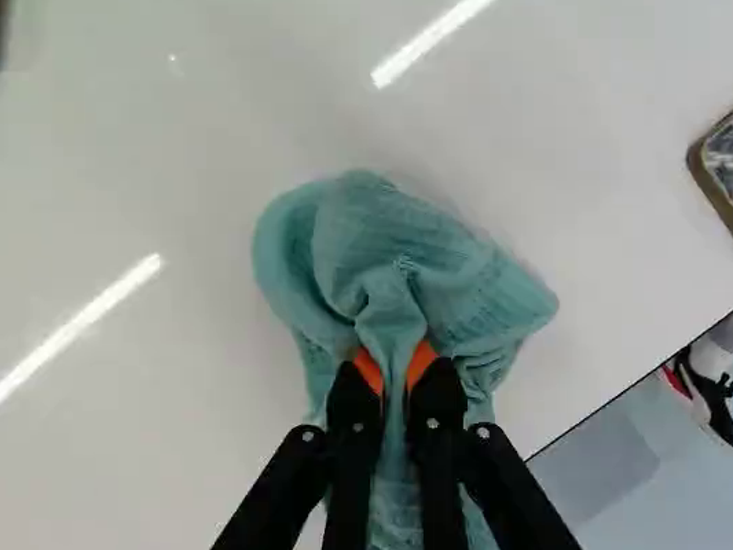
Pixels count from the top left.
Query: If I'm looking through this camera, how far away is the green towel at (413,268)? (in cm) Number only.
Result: 17.1
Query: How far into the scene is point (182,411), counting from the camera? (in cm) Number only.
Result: 22.6
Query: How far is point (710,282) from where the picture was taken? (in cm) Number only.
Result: 19.1
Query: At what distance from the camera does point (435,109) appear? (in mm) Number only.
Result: 201
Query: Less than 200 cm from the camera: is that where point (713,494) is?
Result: Yep.
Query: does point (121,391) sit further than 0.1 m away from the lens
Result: Yep.
